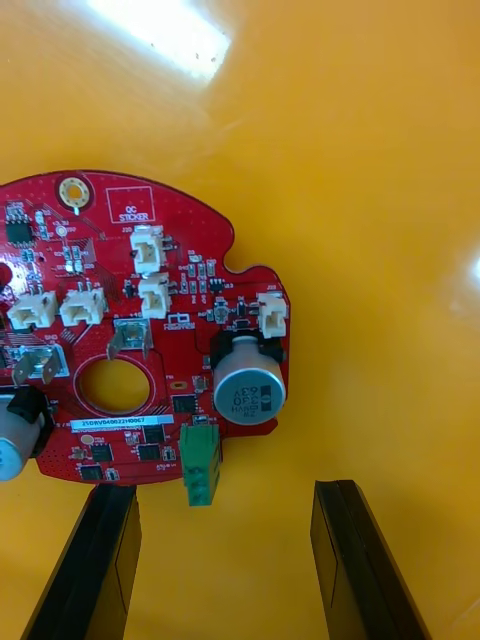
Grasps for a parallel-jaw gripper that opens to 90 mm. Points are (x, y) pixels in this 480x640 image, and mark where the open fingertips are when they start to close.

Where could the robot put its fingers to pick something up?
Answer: [[144, 457], [258, 451]]

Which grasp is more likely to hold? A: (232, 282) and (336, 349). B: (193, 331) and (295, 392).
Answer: B

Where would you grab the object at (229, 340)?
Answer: [[165, 345], [325, 349]]

